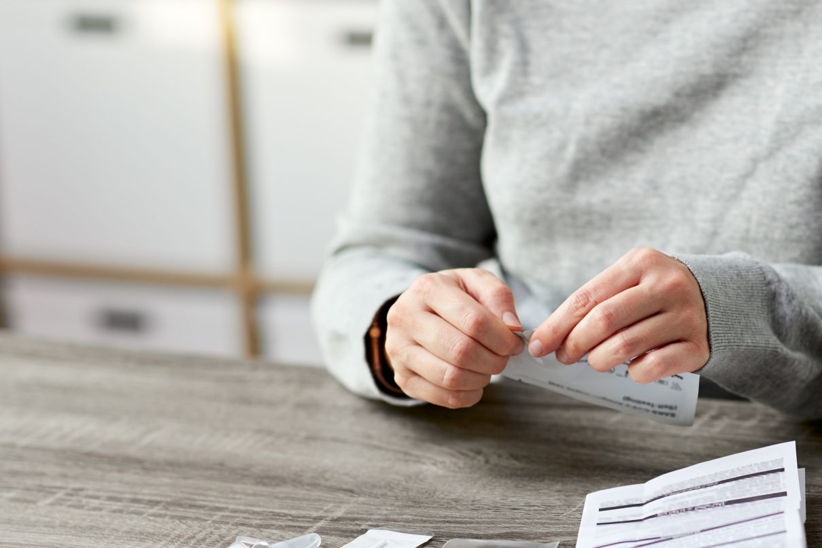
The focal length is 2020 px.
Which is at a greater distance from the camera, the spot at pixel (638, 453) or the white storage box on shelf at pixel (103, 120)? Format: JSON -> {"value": "white storage box on shelf at pixel (103, 120)"}
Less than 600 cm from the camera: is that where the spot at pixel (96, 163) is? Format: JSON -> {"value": true}
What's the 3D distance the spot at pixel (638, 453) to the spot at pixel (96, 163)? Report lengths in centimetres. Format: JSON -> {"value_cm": 162.1}
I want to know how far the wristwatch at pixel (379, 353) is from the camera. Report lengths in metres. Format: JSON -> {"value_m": 1.227}
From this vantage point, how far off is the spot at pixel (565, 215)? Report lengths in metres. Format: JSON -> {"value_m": 1.376}
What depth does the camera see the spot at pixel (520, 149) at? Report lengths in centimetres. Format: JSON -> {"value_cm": 138.2}
